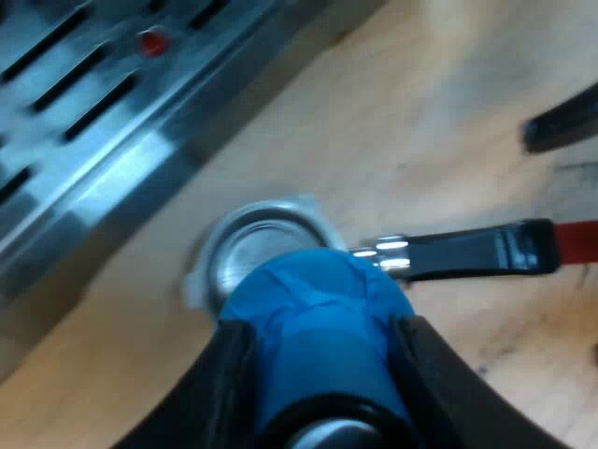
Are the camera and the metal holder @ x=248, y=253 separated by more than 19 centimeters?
yes
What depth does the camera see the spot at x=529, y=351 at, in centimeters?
~27.6 centimeters
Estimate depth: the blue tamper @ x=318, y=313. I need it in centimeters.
~11.6 centimeters
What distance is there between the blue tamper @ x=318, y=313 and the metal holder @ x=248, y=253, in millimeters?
~129 millimeters
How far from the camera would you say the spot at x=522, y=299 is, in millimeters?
~281 millimeters
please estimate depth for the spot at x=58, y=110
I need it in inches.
~8.1 inches
